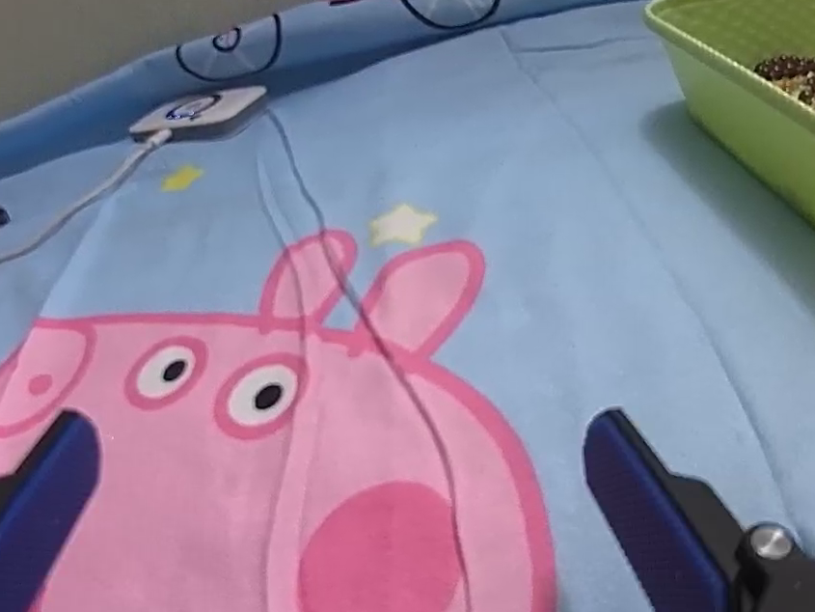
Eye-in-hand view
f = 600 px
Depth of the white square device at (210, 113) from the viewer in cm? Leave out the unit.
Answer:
36.8
